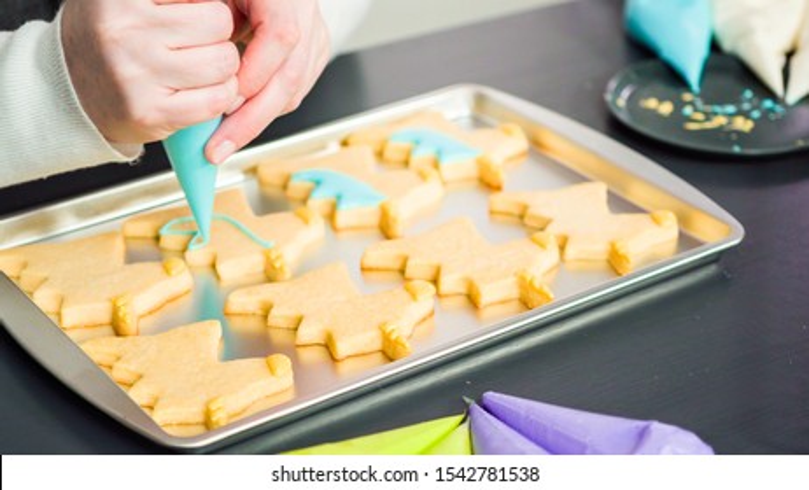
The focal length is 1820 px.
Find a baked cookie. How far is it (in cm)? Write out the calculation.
Pixel: (188, 375)
Edge pixels: (81, 347), (288, 389)
Apparent size = √((288 − 81)² + (389 − 347)²) = 211 px
Actual size ≈ 10.1 cm
Depth = focal length × actual size / apparent size = 1820 × 10.1 / 211 = 87.1 cm
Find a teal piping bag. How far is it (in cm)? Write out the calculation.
Pixel: (195, 174)
Edge pixels: (189, 126), (204, 245)
Apparent size = √((204 − 189)² + (245 − 126)²) = 120 px
Actual size ≈ 6.3 cm
Depth = focal length × actual size / apparent size = 1820 × 6.3 / 120 = 95.5 cm
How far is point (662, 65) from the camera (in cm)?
119.7
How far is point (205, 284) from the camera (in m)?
0.973
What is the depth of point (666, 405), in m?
0.856
